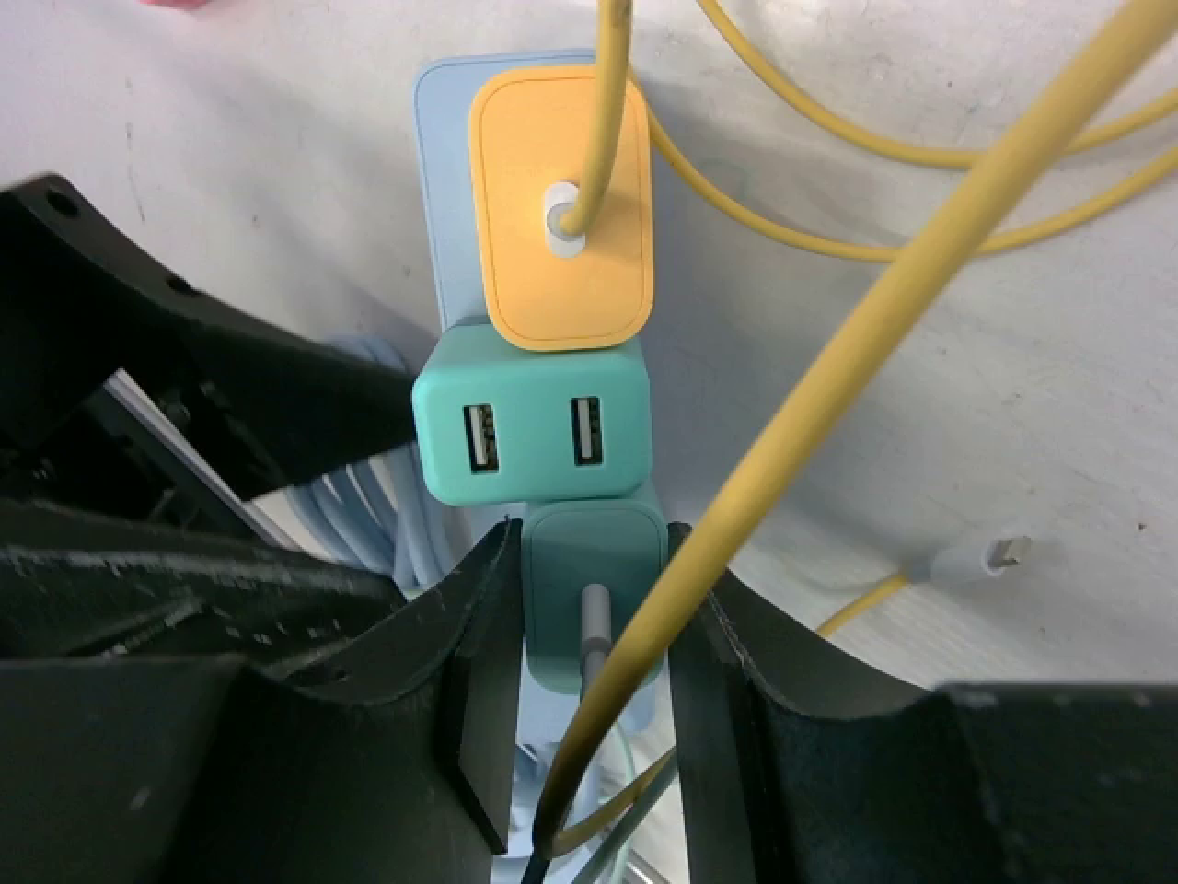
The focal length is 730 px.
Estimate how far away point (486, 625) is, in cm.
9.1
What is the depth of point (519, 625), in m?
0.09
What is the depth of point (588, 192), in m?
0.11
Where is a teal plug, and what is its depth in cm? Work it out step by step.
Pixel: (518, 424)
Edge pixels: (415, 418), (649, 404)
Size in pixels = √((649 − 415)² + (418 − 404)²) = 234 px
True size ≈ 4.0 cm
Distance = focal length × true size / size in pixels = 730 × 4.0 / 234 = 12.5 cm
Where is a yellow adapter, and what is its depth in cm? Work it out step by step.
Pixel: (562, 293)
Edge pixels: (555, 66), (569, 349)
Size in pixels = √((569 − 555)² + (349 − 66)²) = 283 px
True size ≈ 4.3 cm
Distance = focal length × true size / size in pixels = 730 × 4.3 / 283 = 11.1 cm
